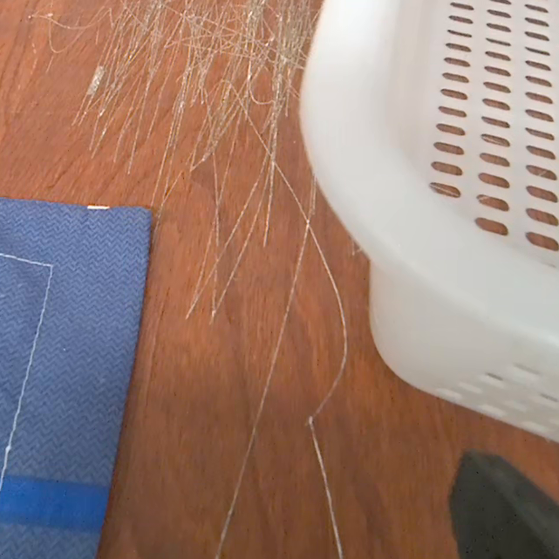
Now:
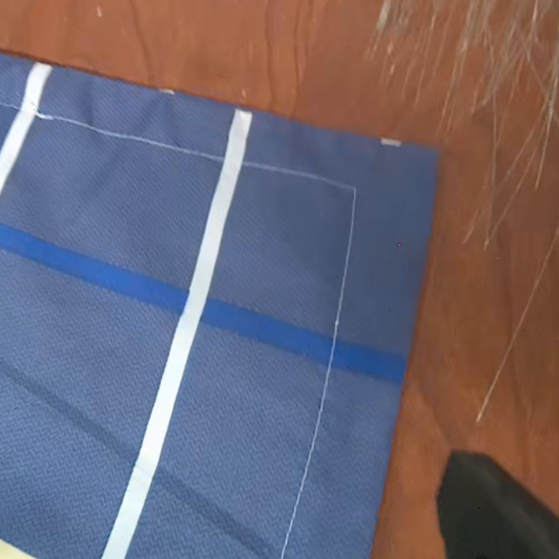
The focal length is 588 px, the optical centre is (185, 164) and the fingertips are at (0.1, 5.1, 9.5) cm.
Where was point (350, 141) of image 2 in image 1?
[50, 210]
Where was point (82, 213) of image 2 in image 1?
out of view
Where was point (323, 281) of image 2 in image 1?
out of view
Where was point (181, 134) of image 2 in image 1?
out of view
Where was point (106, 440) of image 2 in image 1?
out of view
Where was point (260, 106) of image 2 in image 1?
out of view
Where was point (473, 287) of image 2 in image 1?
[200, 373]
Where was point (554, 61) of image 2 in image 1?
[271, 116]
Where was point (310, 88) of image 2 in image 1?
[7, 157]
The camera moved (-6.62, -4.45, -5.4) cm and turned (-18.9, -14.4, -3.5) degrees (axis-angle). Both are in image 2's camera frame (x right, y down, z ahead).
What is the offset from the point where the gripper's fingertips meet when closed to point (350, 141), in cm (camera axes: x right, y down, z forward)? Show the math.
Match in image 1: (50, 210)
Lens distortion: small
Corrected for the turn = (50, 210) rotated by (18.9, 14.4, 3.5) degrees = (203, 9)
Disparity in x = 203 - 350 = -147 px
Pixels from centre = 203 - 185 = 18 px
Depth = (focal length * move right - pixels from centre * move ahead) / disparity = (588 * (-6.62) - 18 * (-5.4)) / (-147) = (-3892.56 - (-97.2)) / (-147) = -3795.36 / (-147) = 25.8 cm
Right of the camera = (x - centre x) * depth / focal length = (350 - 185) * 25.8 / 588 = 7.2 cm
Down from the camera = (y - centre y) * depth / focal length = (141 - 164) * 25.8 / 588 = -1.0 cm
Offset = (right, down, depth) - fingertips = (7.2, -1.0, 25.8) - (0.1, 5.1, 9.5) = (7.1, -6.1, 16.3) cm
Would closing now pinch that exact spot? no
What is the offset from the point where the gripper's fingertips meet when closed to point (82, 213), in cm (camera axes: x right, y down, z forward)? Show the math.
Match in image 1: out of view, so can't triangulate
Depth by eye: about 26.8 cm
Right of the camera = (x - centre x) * depth / focal length = (82 - 185) * 26.8 / 588 = -4.7 cm
Down from the camera = (y - centre y) * depth / focal length = (213 - 164) * 26.8 / 588 = 2.2 cm
Offset = (right, down, depth) - fingertips = (-4.7, 2.2, 26.8) - (0.1, 5.1, 9.5) = (-4.8, -2.9, 17.3) cm
Would closing now pinch that exact spot? no
